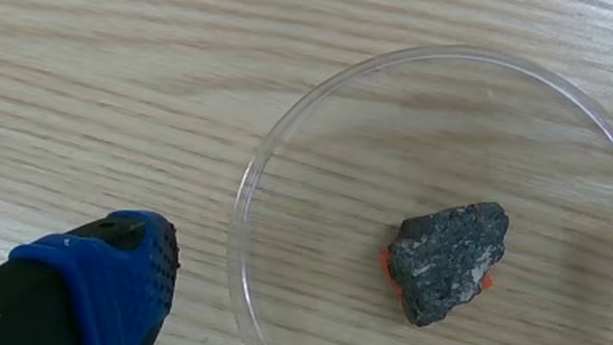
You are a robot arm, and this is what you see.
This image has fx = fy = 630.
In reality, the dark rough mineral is 2.5 centimeters wide.
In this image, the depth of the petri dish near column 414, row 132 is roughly 14.0 centimeters.
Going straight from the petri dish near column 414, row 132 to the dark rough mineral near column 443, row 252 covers 2.8 centimeters.
